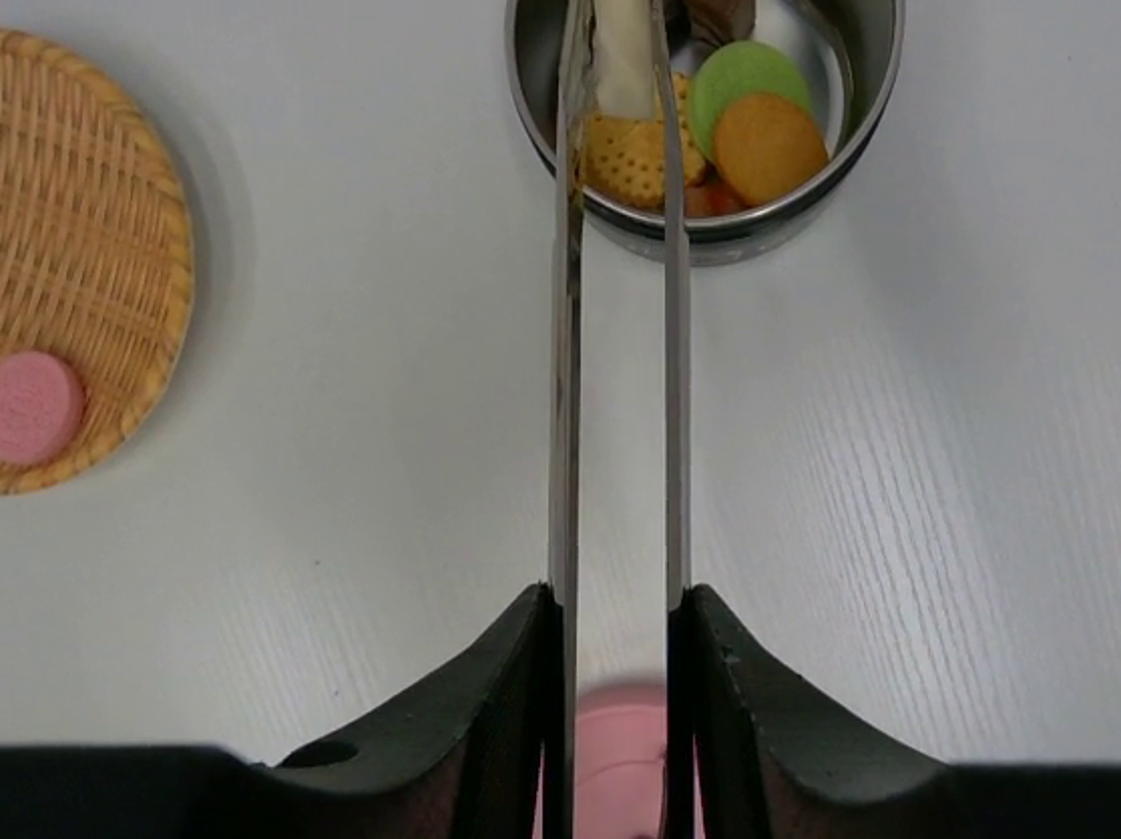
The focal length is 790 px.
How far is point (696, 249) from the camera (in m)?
0.265
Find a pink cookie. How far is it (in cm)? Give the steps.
Pixel: (37, 386)
Opposite edges: (39, 352), (39, 462)
Span in pixels = 462 - 352 = 110 px
Real span: about 4.3 cm
Distance from the camera = focal length * real span / span in pixels = 790 * 4.3 / 110 = 30.9 cm
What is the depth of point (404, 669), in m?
0.314
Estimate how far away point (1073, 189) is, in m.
0.280
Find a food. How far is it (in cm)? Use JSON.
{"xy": [768, 145], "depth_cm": 25.7}
